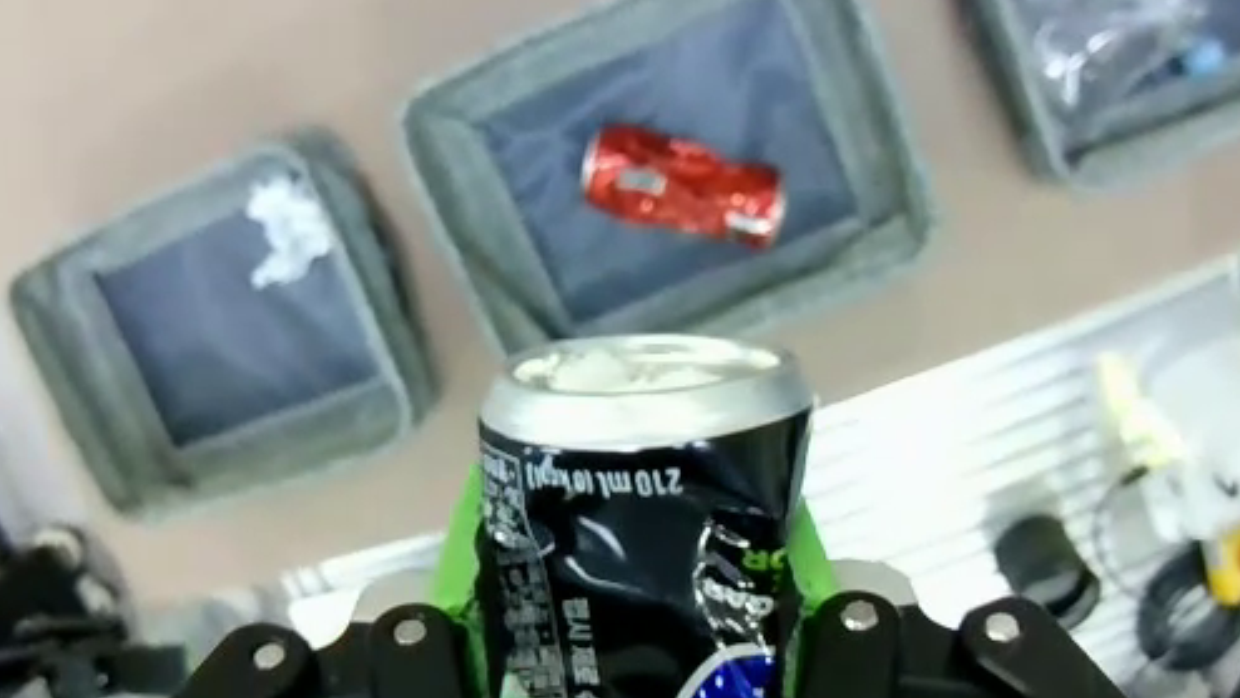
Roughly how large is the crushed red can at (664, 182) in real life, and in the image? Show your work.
True size ≈ 12.5 cm
Edge pixels: (586, 161), (782, 214)
Size in the image = √((782 − 586)² + (214 − 161)²) = 203 px
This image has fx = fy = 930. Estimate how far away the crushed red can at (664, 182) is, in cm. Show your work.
Distance = focal length × true size ÷ size in the image = 930 × 12.5 ÷ 203 = 57.3 cm
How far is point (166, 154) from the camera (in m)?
0.651
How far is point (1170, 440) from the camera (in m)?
0.689
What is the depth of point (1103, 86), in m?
0.542
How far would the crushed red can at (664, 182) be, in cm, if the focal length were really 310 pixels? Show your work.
Distance = focal length × true size ÷ size in the image = 310 × 12.5 ÷ 203 = 19.1 cm
